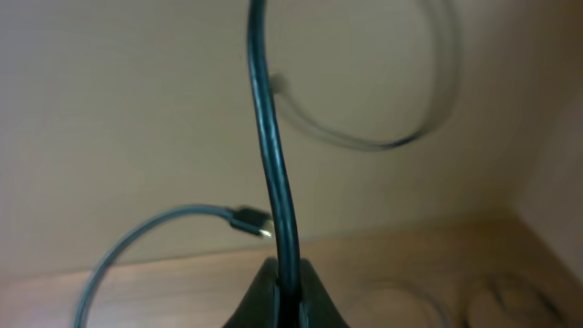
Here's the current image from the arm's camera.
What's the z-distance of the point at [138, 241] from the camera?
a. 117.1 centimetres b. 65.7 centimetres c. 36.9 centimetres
b
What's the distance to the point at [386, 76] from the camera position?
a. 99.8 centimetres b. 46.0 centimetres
b
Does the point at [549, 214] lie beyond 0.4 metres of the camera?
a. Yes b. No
a
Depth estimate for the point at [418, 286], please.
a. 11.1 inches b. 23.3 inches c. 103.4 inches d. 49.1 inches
b
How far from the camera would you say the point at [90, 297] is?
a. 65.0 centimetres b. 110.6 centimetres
a
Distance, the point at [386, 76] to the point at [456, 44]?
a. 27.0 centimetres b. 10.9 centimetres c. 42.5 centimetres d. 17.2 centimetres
b
